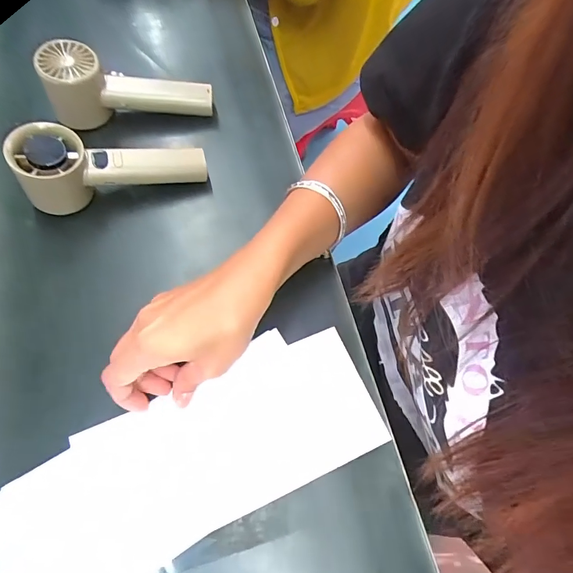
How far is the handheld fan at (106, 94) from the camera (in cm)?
40.8
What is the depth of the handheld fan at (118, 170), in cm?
36.6
